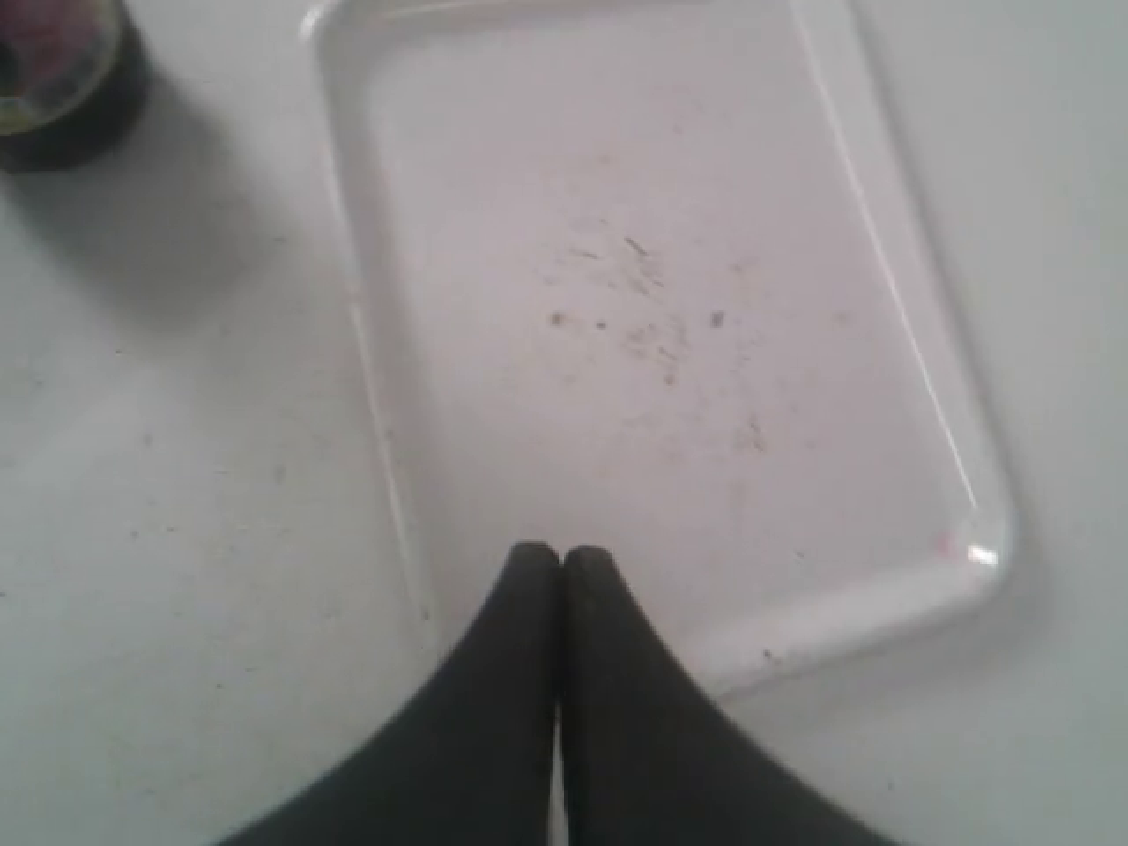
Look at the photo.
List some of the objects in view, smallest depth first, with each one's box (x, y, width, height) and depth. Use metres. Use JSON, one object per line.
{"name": "black round container", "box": [0, 4, 150, 169], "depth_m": 0.267}
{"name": "white plastic tray", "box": [307, 0, 703, 693], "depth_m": 0.295}

